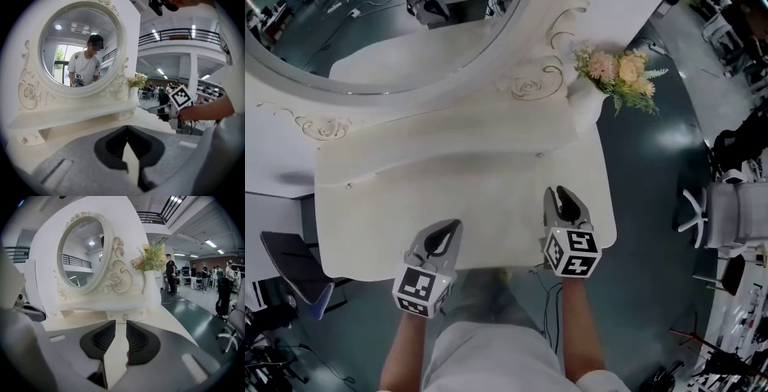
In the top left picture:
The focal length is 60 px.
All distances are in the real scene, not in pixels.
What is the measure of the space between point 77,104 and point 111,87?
0.216 m

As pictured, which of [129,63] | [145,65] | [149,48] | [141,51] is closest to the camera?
[129,63]

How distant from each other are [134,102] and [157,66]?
4.123 meters

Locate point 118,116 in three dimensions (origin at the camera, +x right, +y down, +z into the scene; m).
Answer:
(-0.035, 0.119, 0.336)

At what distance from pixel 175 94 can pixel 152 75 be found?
212.72 inches

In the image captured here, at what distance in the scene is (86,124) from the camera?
0.254 m

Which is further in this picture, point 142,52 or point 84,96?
point 142,52

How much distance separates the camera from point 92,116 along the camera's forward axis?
0.211 meters

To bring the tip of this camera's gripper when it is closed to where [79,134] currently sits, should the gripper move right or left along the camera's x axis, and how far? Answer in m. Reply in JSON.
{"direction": "left", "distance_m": 0.204}

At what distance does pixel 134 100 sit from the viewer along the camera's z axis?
1.666 feet

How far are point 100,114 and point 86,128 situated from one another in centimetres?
11.4

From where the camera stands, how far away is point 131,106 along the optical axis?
355 millimetres

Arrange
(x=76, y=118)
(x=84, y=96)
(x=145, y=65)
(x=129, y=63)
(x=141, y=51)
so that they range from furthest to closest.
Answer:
(x=145, y=65), (x=141, y=51), (x=129, y=63), (x=84, y=96), (x=76, y=118)

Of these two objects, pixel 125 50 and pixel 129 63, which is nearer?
pixel 125 50

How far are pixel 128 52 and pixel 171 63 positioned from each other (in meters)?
3.507

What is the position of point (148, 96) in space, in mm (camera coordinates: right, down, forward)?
(2098, -76, 5006)

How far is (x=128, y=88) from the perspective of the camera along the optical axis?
498mm

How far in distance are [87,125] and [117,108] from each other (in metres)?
0.183

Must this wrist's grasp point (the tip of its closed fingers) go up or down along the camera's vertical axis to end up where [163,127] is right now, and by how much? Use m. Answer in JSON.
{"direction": "down", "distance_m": 0.131}

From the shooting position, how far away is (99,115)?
0.228 m

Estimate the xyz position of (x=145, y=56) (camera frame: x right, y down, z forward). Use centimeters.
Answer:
(95.5, -183.9, 218.8)

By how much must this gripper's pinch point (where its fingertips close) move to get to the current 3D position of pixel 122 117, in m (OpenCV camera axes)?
(-0.022, 0.072, 0.230)

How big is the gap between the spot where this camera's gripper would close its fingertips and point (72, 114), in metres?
0.233

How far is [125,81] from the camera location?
43.4 cm

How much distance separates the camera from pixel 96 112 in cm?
24.1

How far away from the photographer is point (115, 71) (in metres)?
0.335
